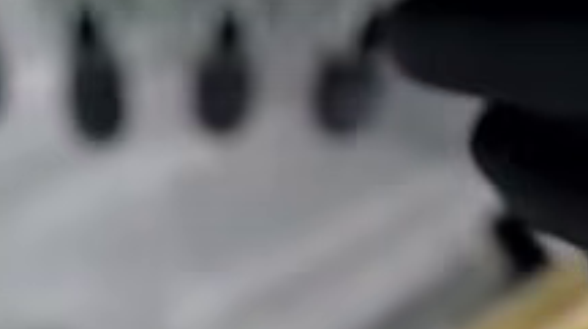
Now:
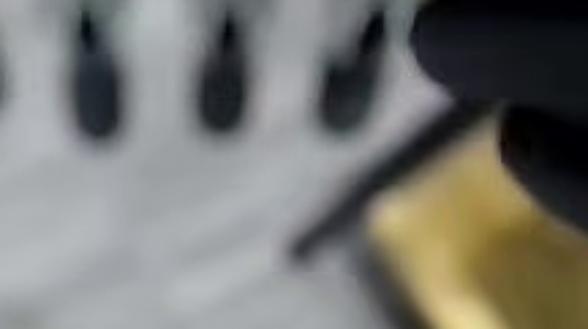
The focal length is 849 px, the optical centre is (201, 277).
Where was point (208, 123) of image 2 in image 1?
on the gripper
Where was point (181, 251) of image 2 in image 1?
out of view
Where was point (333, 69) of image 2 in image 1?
on the gripper
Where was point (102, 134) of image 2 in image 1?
on the gripper
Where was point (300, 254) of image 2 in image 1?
out of view
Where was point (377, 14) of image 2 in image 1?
on the gripper
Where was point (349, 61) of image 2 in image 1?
on the gripper
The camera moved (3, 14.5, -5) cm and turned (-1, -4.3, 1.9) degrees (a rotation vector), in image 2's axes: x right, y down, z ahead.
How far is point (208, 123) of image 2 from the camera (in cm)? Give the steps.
In image 1: it moves with the camera, so can't triangulate
Depth ≈ 18.1 cm
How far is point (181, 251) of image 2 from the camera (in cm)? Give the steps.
In image 1: out of view, so can't triangulate
Depth ≈ 65.8 cm
